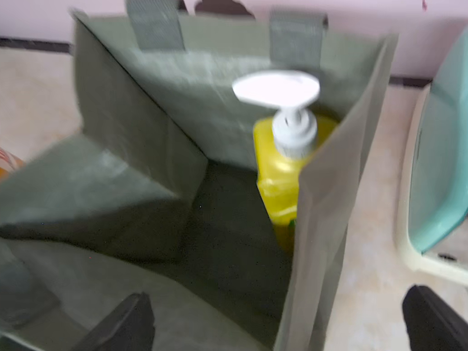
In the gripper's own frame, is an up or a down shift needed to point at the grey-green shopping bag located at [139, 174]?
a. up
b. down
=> b.
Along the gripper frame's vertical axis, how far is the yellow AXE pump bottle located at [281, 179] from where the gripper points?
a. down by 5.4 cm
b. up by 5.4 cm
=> a.
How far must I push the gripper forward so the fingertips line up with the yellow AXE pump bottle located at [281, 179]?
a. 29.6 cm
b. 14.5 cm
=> b.
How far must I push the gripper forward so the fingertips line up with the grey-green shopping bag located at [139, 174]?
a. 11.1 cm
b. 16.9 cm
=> b.
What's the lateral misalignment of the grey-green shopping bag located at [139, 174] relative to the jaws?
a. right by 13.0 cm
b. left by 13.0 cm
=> b.
